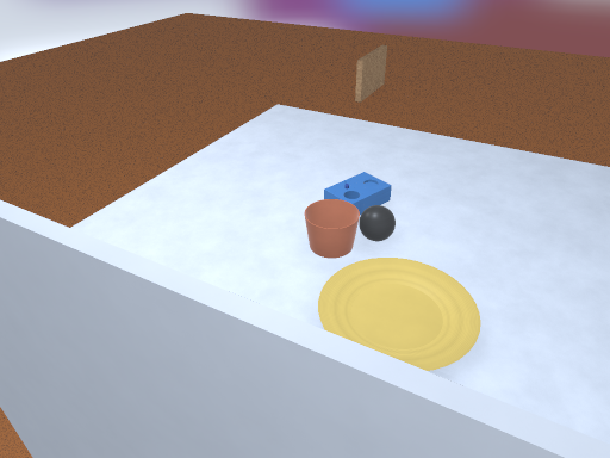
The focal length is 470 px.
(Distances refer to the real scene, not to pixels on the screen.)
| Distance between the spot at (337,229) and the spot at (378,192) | 0.203 m |
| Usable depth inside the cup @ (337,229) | 0.063 m |
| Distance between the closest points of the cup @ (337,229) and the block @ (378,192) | 0.045 m |
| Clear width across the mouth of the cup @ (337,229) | 0.095 m |
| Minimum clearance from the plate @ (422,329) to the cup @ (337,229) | 0.041 m |
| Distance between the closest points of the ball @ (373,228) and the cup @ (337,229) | 0.009 m |
